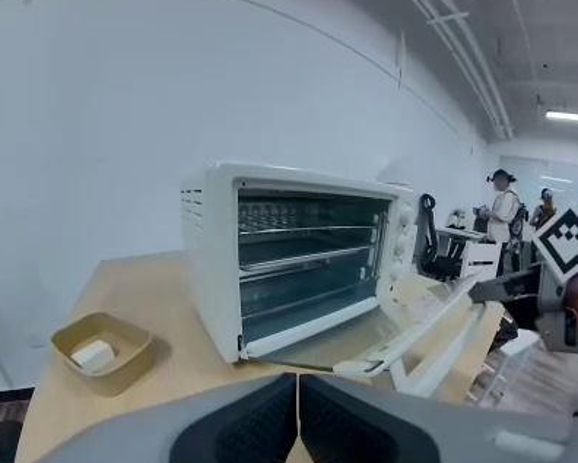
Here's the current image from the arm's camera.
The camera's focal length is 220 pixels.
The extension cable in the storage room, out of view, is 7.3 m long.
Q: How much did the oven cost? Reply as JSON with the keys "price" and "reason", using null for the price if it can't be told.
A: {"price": null, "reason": "The photo does not show what the oven cost."}
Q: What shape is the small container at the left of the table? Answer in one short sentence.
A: It is roughly rectangular with rounded corners.
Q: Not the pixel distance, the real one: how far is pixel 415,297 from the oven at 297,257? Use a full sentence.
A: The estimated distance from the oven at 297,257 to pixel 415,297 is 15.9 inches.
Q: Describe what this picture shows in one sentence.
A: A white toaster oven with its door open stands on a wooden table beside a small tan container holding a white block, with gripper fingers at the bottom and people in the background.
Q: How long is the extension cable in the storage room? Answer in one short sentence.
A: The extension cable is 7.3 m long.
